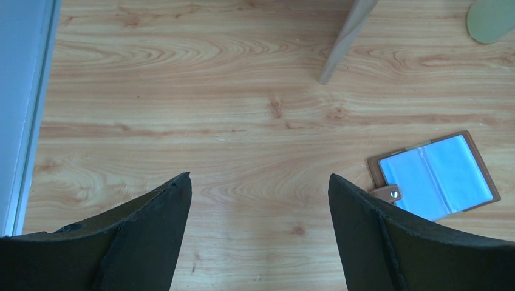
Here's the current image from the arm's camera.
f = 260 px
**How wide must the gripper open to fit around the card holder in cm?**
approximately 10.1 cm

